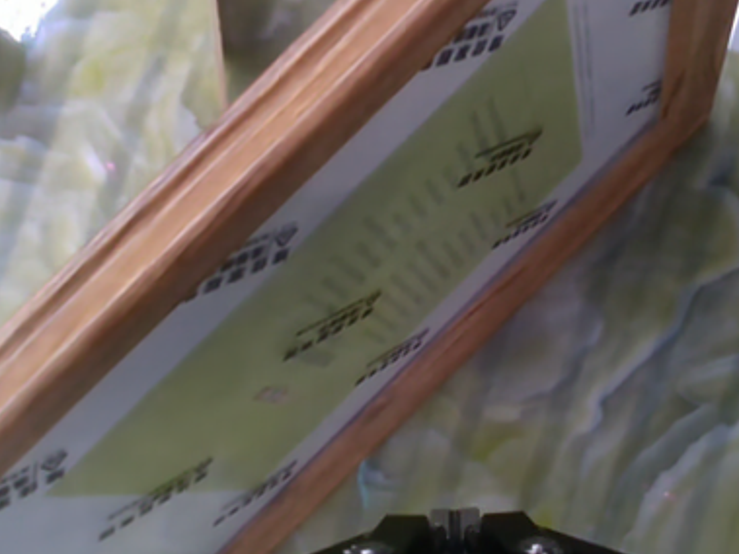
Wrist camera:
Prompt: In this picture, how far from the camera is point (732, 252) (m)? Just the number.
Response: 0.42

Prompt: How far from the camera would you say point (361, 383) is (m)? Just the number.
Response: 0.37

Prompt: closer to camera: point (160, 547) or point (535, 324)?
Response: point (160, 547)

Prompt: What's the camera depth reading for point (706, 334) (m)? Just the number.
Response: 0.42

Prompt: Tell me the distance from the camera to point (283, 492). In m, please. Just the number.
Response: 0.40

Prompt: distance point (361, 383) and point (160, 547)
In m, please. Just the number.
Response: 0.10

Prompt: Point (293, 166) from point (706, 334), distance (m)? Just the number.
Response: 0.30

Prompt: Tell me how far into the scene point (293, 166) sits, measured from the camera. In m, please. Just the number.
Response: 0.19

